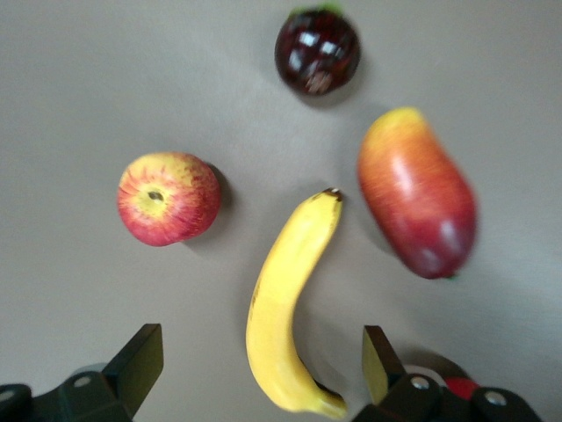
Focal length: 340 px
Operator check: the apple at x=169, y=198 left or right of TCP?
Left.
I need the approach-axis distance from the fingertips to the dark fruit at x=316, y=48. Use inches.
3.0 inches.
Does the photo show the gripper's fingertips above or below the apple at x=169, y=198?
Below.
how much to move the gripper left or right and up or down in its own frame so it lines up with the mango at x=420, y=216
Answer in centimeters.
Right: 9.7 centimeters; up: 5.6 centimeters.
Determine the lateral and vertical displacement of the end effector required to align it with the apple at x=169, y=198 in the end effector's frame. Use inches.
Left: 2.8 inches; up: 2.6 inches.
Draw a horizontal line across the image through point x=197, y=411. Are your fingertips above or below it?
Above.
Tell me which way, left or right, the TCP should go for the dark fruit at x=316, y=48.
Right.
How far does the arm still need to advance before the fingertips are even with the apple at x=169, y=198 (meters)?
0.084 meters.
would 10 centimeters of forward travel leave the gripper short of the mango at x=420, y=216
No.
